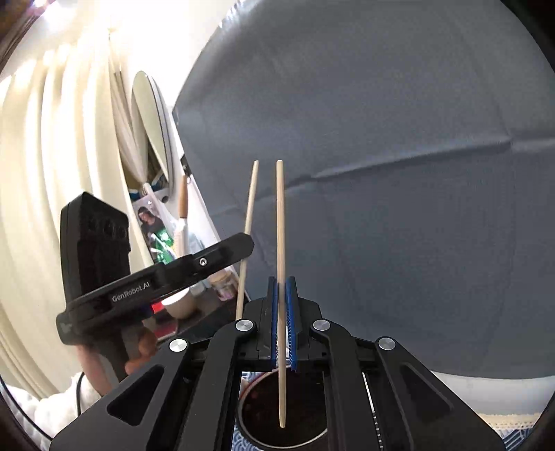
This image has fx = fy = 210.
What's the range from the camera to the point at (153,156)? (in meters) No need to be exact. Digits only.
1.06

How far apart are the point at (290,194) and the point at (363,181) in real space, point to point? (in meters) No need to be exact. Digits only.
0.11

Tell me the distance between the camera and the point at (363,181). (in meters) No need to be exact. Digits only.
0.19

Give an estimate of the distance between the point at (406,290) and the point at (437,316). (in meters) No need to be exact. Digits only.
0.05

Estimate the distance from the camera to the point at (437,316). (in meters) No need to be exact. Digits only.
0.17

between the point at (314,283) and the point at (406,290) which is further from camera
point at (314,283)

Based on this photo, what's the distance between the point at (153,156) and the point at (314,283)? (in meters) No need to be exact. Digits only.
1.20

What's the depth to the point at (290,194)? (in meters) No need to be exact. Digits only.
0.27

